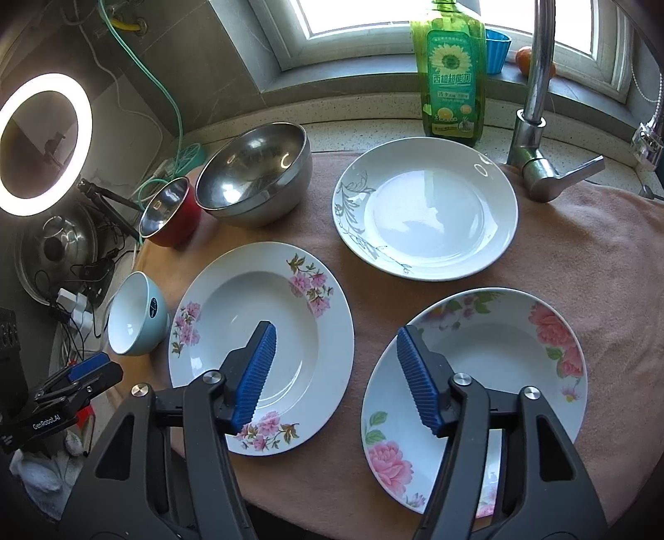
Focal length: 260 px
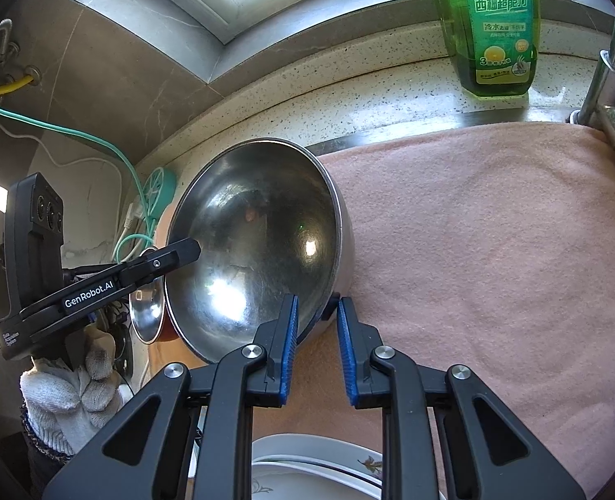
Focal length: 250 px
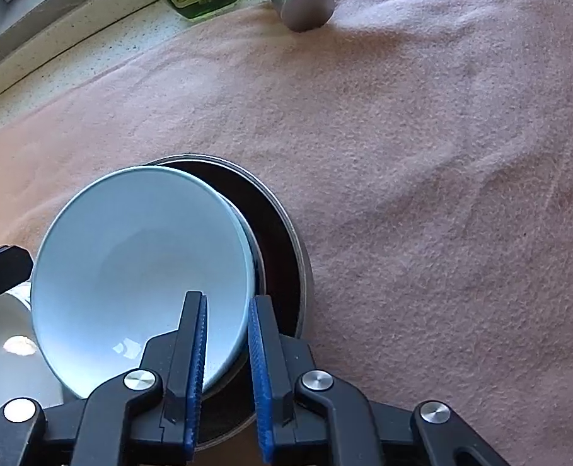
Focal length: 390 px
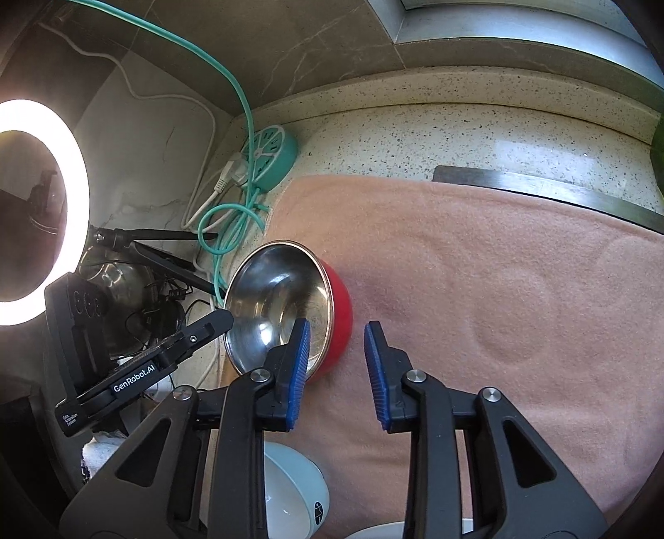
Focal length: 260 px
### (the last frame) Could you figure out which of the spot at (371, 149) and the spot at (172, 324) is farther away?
the spot at (172, 324)

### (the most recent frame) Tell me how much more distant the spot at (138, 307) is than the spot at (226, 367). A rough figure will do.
179 mm

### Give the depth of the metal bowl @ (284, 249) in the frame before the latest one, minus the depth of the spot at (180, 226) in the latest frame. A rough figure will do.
-236 mm

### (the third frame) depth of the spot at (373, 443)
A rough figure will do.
65 mm

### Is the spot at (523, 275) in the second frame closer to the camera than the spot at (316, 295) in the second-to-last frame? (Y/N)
Y

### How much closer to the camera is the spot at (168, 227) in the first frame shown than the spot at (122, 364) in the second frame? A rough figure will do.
148 mm

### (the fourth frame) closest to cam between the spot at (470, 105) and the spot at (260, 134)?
the spot at (470, 105)

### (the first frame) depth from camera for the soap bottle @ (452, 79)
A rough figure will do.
222 mm

